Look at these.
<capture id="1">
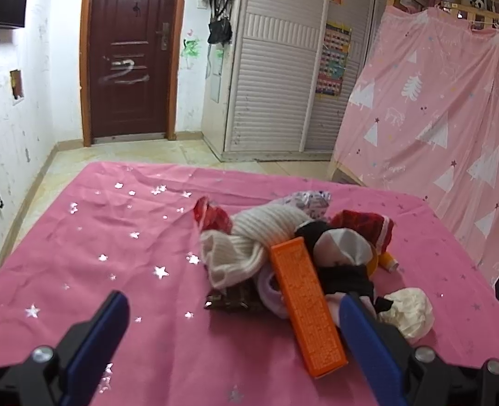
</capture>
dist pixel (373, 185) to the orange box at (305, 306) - 1763 millimetres
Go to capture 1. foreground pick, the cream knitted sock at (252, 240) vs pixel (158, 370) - pixel (158, 370)
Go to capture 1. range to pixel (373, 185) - 1744 millimetres
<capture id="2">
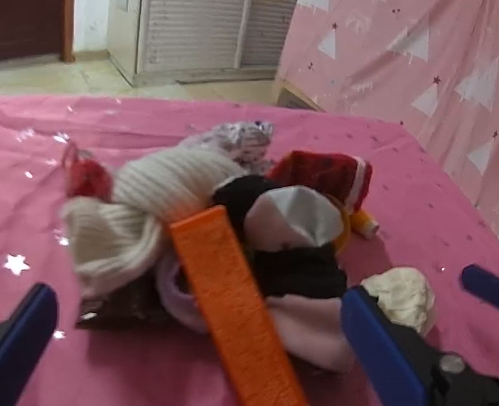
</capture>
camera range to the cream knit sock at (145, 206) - 149 millimetres
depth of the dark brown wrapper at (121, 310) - 151 millimetres
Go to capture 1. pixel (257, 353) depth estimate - 179 millimetres
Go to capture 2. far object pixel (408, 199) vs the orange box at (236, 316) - pixel (408, 199)
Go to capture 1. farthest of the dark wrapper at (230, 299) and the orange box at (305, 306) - the dark wrapper
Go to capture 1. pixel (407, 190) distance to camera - 1518 millimetres
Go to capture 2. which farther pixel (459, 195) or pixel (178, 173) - pixel (459, 195)
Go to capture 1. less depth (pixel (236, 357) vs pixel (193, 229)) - pixel (236, 357)
